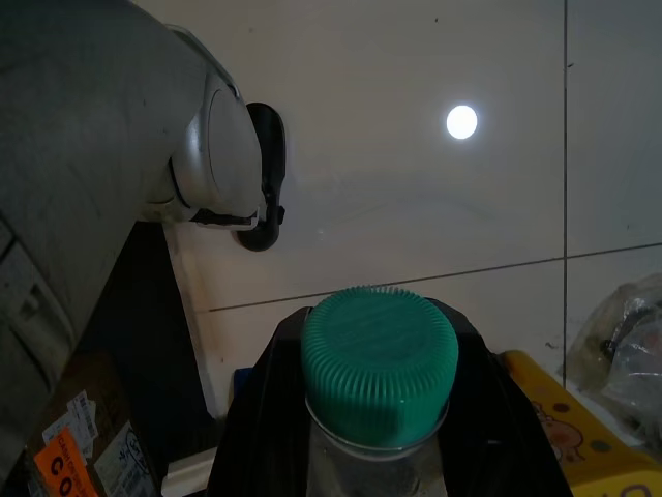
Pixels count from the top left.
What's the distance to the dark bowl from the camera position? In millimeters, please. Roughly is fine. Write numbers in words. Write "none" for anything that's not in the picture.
none
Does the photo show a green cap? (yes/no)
Yes
